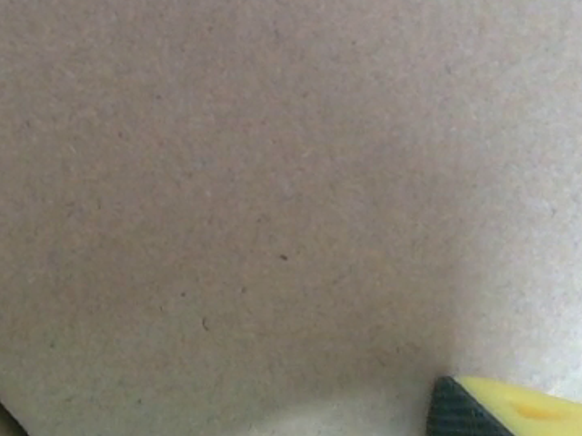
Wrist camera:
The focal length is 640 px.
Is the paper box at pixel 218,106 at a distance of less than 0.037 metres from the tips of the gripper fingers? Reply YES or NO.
NO
